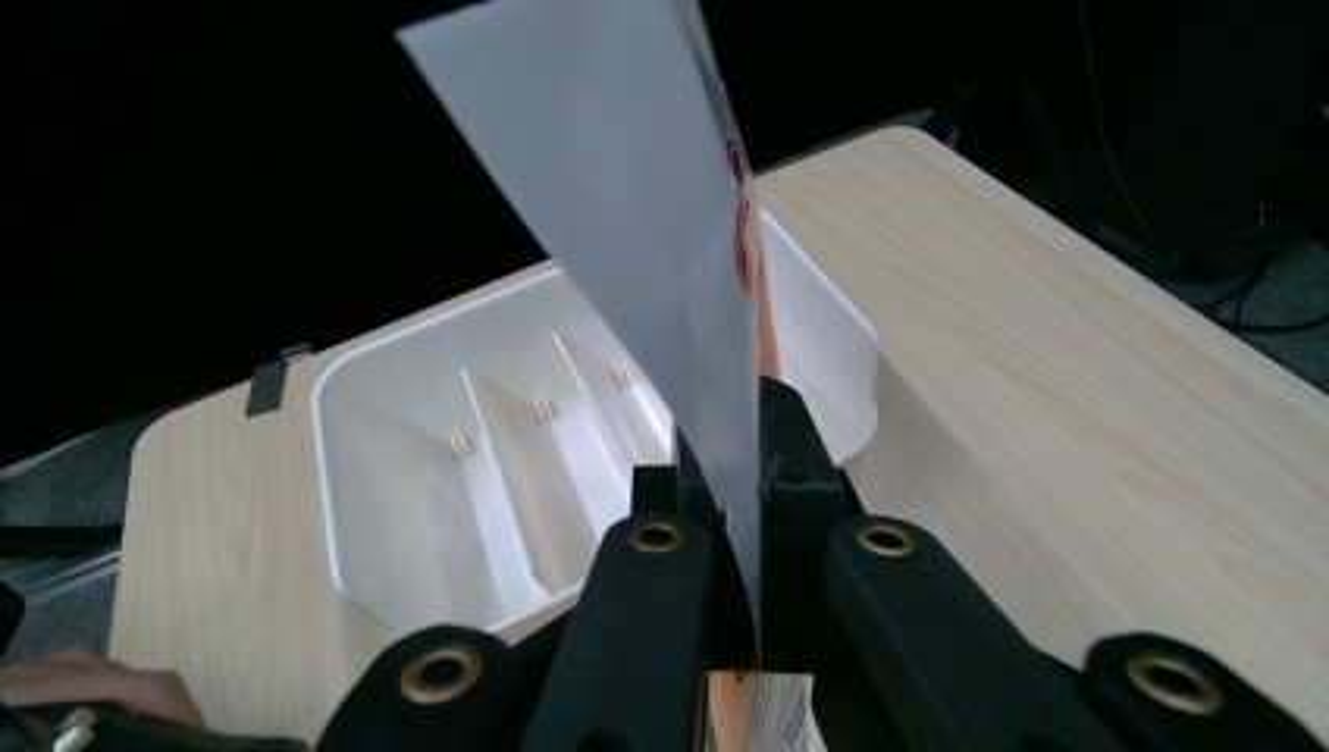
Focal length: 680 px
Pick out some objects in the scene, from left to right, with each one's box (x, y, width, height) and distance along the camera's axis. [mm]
- black clip: [244, 345, 66, 72]; 451 mm
- white plastic tray: [310, 216, 568, 426]; 379 mm

